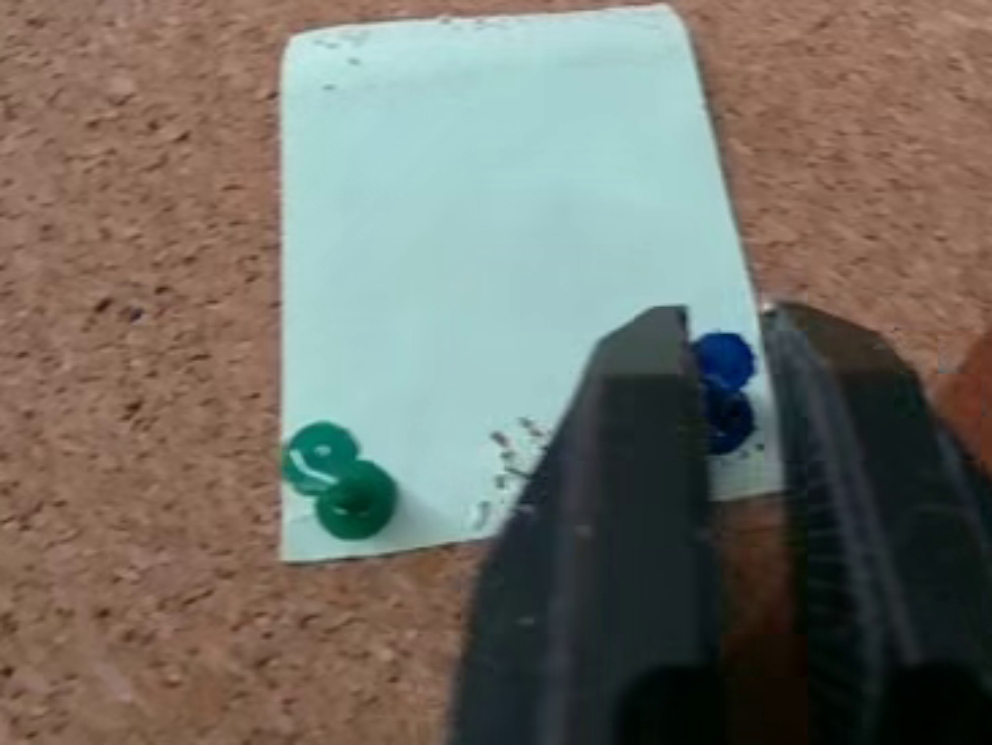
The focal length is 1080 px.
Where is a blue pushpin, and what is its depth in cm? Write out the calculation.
Position in the image: (725, 386)
Endpoints: (720, 334), (740, 446)
Size in the image = sqrt((740 - 720)^2 + (446 - 334)^2) = 114 px
True size ≈ 1.1 cm
Depth = focal length * true size / size in the image = 1080 * 1.1 / 114 = 10.4 cm
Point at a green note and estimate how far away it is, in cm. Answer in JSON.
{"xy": [494, 245], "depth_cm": 12.1}
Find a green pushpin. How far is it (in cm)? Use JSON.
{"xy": [334, 480], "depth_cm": 9.5}
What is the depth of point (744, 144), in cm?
13.3
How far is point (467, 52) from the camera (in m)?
0.141
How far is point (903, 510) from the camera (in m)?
0.068
